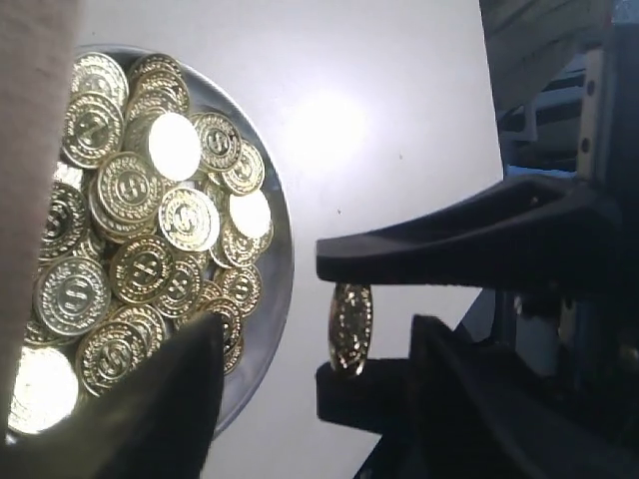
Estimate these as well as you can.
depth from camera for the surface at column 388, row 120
496 mm
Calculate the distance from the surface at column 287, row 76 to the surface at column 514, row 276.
262 mm
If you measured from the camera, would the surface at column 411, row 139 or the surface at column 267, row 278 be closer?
The surface at column 267, row 278
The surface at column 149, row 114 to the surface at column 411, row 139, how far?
353 mm
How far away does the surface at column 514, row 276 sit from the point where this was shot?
146 mm
